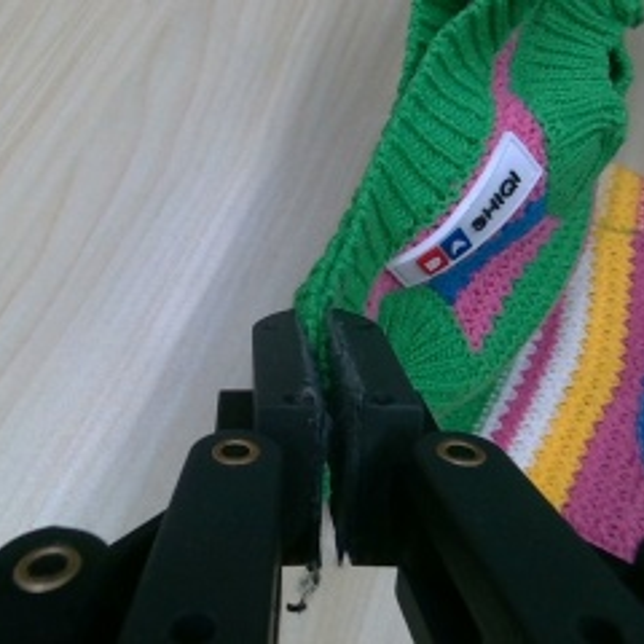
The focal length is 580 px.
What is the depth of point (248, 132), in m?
0.24
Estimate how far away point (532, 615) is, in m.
0.05
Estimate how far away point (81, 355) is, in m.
0.21
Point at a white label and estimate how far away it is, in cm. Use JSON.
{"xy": [508, 181], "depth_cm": 10.7}
